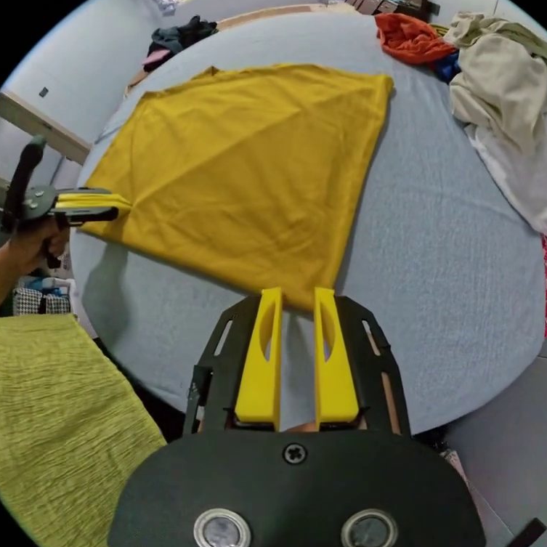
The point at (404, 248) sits 227 mm from the camera.
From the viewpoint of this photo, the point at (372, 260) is 235 mm away.
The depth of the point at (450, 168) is 227 mm.
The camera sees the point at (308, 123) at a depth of 273 mm.
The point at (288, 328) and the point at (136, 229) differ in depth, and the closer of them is the point at (288, 328).
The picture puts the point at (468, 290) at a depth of 193 mm.
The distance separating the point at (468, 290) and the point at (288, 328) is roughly 258 mm.
